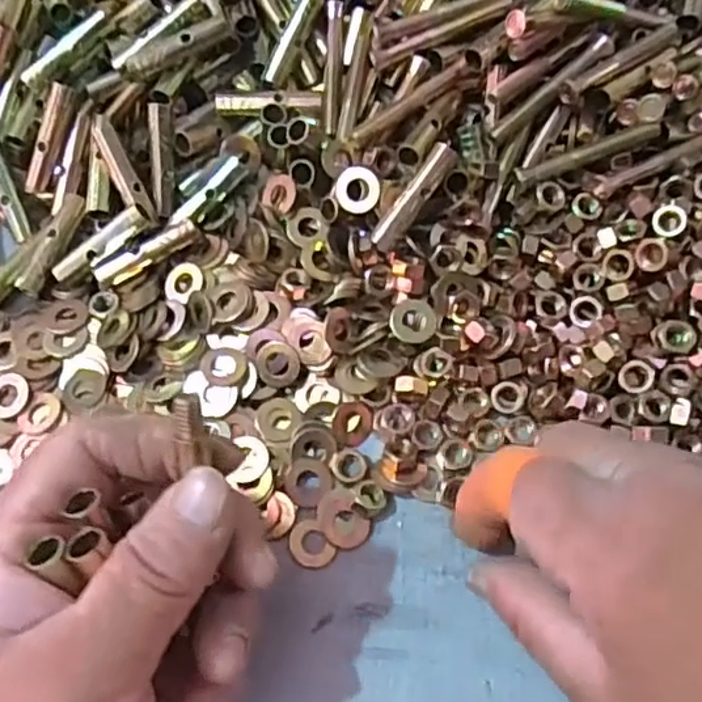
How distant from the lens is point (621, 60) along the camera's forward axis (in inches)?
11.02

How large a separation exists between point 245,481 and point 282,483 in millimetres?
13

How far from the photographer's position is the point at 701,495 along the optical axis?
184mm

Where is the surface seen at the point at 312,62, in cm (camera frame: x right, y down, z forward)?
(-1.6, -12.0, 30.6)

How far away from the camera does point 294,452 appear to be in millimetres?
261

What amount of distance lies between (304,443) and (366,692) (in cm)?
8.4

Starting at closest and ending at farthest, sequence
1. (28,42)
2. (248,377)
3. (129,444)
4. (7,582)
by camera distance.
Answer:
1. (7,582)
2. (129,444)
3. (248,377)
4. (28,42)

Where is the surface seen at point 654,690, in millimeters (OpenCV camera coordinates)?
(72, 81, 174)

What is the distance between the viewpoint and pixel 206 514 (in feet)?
0.605

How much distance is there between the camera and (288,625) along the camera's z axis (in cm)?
24.1

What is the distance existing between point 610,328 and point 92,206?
0.202 meters

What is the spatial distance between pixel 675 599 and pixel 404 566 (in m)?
0.099

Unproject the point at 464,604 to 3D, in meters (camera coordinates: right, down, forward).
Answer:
(0.037, 0.084, 0.242)

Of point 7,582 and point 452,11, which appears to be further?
point 452,11

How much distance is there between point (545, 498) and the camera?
0.635 ft

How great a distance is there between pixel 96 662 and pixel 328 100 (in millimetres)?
216

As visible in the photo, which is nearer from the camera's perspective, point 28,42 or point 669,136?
point 669,136

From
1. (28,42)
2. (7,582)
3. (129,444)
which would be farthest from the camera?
(28,42)

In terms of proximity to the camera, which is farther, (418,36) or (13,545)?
(418,36)

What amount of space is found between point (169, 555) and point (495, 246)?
171 mm

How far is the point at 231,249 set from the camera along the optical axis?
28.9 cm

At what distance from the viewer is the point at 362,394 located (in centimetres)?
27.0

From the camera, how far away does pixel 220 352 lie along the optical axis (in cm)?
27.1
